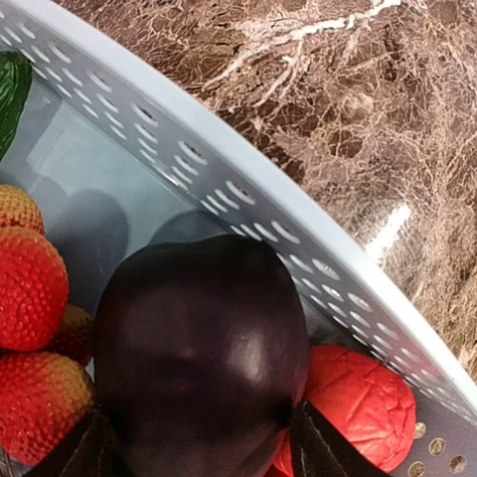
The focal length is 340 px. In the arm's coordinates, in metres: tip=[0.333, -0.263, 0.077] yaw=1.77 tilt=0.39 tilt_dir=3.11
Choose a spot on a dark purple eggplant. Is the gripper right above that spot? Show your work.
Dark purple eggplant: at (203, 350)
Where the gripper would land: (201, 420)
Error right in the picture ≈ 0.000 m
Error up in the picture ≈ 0.026 m
Picture right, in the arm's axes = (cos(yaw), sin(yaw)) = (cos(1.77), sin(1.77)) = (-0.198, 0.980)
Picture up, in the arm's axes = (-sin(yaw), cos(yaw)) = (-0.980, -0.198)
Move = error right × picture right + error up × picture up = 0.000 × (-0.198, 0.980) + 0.026 × (-0.980, -0.198) = (-0.025, -0.005) m
Goal = tip + move = (0.333, -0.263) + (-0.025, -0.005) = (0.308, -0.268) m
Length of the move = √((-0.025)² + (-0.005)²) = 0.025 m
Lined up (within 0.02 m)? 0.025 ≥ 0.02, so no
